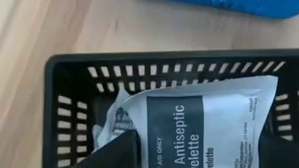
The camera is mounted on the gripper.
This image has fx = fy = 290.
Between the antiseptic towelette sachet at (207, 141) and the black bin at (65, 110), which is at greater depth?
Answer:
the black bin
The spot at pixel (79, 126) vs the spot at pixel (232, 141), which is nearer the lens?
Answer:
the spot at pixel (232, 141)
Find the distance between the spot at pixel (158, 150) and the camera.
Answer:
114 millimetres
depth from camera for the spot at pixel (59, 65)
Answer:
152 millimetres
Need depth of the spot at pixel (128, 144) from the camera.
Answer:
91 millimetres
